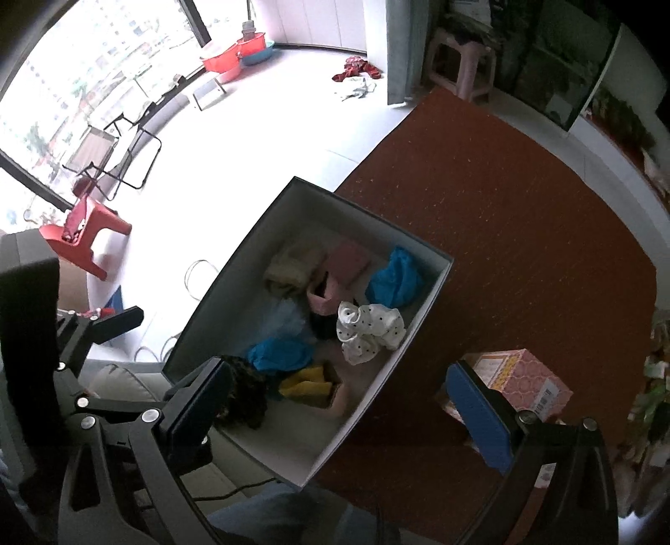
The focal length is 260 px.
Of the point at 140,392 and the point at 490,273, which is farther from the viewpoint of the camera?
the point at 140,392

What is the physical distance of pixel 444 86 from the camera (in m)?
1.044

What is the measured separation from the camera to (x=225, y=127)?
128.3 centimetres

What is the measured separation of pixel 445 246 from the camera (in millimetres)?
334

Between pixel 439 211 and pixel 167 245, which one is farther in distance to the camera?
pixel 167 245

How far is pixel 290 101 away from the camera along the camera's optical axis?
126.5cm

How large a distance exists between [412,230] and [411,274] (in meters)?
0.107

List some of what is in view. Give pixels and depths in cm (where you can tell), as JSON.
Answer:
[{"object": "white polka-dot cloth", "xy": [368, 327], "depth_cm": 24.2}, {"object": "pink patterned carton", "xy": [519, 377], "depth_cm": 14.7}, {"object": "open white box", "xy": [234, 285]}, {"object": "beige sock", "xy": [289, 268]}, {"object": "red stool", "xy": [88, 228]}]

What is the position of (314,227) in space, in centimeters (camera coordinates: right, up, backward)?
(-3.2, 7.6, -35.2)

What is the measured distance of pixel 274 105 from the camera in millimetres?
1275

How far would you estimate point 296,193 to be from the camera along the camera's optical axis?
0.303 meters

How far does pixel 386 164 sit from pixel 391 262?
0.672 feet

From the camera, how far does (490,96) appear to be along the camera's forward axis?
1090 millimetres

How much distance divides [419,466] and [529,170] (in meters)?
0.520

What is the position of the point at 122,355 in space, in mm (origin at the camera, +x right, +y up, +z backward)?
(-1044, -354, -896)

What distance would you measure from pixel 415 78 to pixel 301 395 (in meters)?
1.579

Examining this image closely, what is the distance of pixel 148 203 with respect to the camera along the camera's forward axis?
1.200 metres

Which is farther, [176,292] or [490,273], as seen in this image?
[176,292]
